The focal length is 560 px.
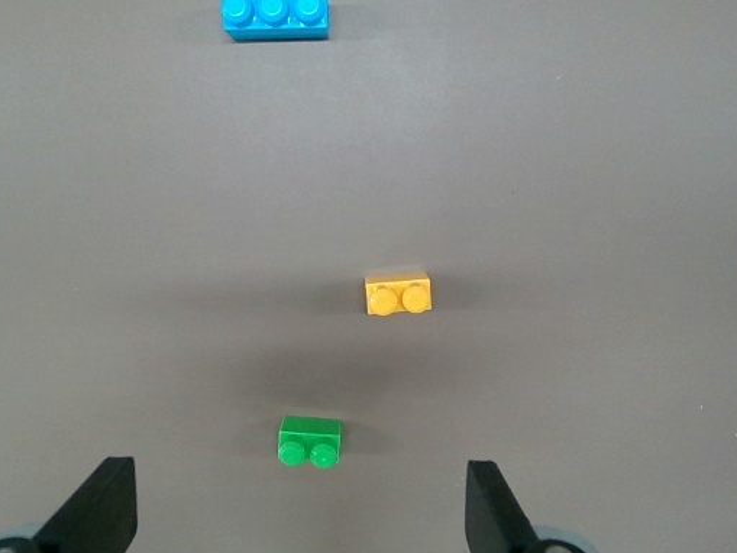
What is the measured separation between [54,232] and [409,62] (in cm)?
39.8

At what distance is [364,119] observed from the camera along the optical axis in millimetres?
551

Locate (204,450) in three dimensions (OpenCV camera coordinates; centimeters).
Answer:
(-18.0, 19.2, 61.2)

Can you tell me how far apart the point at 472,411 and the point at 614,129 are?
0.32 metres

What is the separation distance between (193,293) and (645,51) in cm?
51.0

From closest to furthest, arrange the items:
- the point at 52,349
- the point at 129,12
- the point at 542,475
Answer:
1. the point at 129,12
2. the point at 52,349
3. the point at 542,475

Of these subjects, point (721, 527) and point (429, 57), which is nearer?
point (429, 57)

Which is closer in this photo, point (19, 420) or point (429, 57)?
point (429, 57)

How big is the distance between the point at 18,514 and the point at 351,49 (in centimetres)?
62.6

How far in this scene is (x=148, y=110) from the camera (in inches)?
21.25

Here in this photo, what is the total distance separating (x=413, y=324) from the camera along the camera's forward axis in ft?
1.95

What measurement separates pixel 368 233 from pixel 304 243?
6.6 cm

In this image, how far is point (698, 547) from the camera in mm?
659

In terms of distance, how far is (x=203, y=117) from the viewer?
1.784 feet

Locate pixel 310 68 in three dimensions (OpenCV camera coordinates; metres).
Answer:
(-0.057, -0.203, 0.540)

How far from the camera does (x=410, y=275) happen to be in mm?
580

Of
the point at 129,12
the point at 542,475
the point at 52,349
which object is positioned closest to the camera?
the point at 129,12

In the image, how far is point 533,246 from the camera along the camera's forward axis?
58.3 cm

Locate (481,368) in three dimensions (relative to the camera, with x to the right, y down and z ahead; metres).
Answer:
(0.119, 0.097, 0.606)

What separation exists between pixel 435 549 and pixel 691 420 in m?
0.32

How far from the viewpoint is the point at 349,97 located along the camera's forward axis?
21.52 inches

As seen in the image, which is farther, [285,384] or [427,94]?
[285,384]

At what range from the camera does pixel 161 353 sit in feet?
1.93
